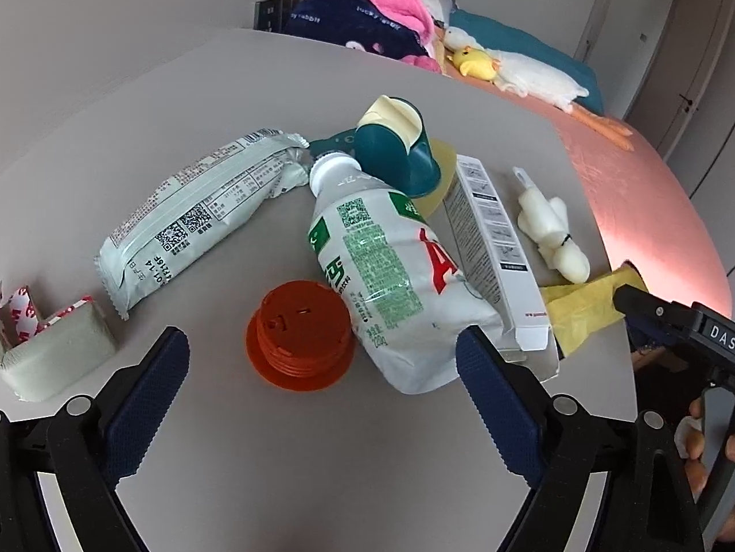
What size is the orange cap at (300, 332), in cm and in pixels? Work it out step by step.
Physical span ≈ 4.4 cm
Endpoints: (300, 280), (300, 390)
Apparent span = 390 - 280 = 110 px
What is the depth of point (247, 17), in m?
0.48
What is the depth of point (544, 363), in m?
0.14
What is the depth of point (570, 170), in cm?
32.3
